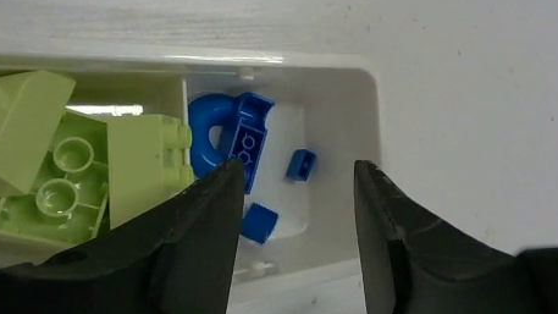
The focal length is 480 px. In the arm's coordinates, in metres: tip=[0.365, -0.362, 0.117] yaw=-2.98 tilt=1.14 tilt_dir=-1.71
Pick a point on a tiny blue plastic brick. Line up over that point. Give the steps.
Tiny blue plastic brick: pixel (260, 220)
Where the gripper would land: (196, 180)
Gap right in the picture ≈ 0.029 m
Gap up in the picture ≈ -0.020 m
Picture right, in the arm's axes = (cos(yaw), sin(yaw)) = (cos(-2.98), sin(-2.98)) = (-0.987, -0.161)
Picture up, in the arm's axes = (-sin(yaw), cos(yaw)) = (0.161, -0.987)
Move = gap right × picture right + gap up × picture up = 0.029 × (-0.987, -0.161) + (-0.020) × (0.161, -0.987) = (-0.032, 0.015) m
Goal = tip + move = (0.365, -0.362) + (-0.032, 0.015) = (0.333, -0.347) m
Length of the move = √((-0.032)² + 0.015²) = 0.035 m
Lined up to begin with (within 0.02 m)? 0.035 ≥ 0.02, so no
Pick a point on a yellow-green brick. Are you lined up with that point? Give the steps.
Yellow-green brick: pixel (148, 147)
Where the gripper would land: (196, 180)
Gap right in the picture ≈ -0.039 m
Gap up in the picture ≈ 0.009 m
Picture right, in the arm's axes = (cos(yaw), sin(yaw)) = (cos(-2.98), sin(-2.98)) = (-0.987, -0.161)
Picture up, in the arm's axes = (-sin(yaw), cos(yaw)) = (0.161, -0.987)
Move = gap right × picture right + gap up × picture up = -0.039 × (-0.987, -0.161) + 0.009 × (0.161, -0.987) = (0.040, -0.003) m
Goal = tip + move = (0.365, -0.362) + (0.040, -0.003) = (0.405, -0.365) m
Length of the move = √(0.040² + (-0.003)²) = 0.040 m
Lined up (within 0.02 m)? 0.040 ≥ 0.02, so no
